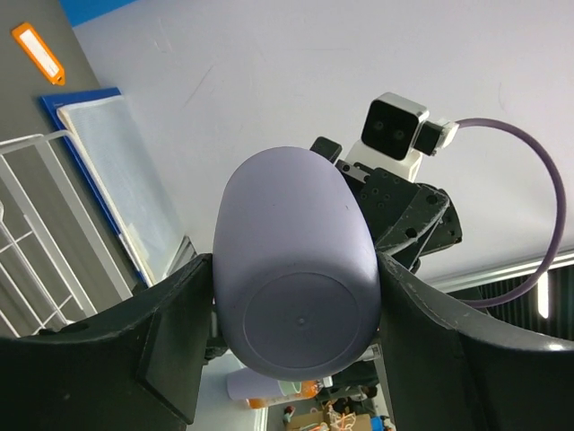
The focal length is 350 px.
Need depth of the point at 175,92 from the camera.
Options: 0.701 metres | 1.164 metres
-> 0.701 metres
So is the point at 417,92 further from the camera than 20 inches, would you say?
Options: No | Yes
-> Yes
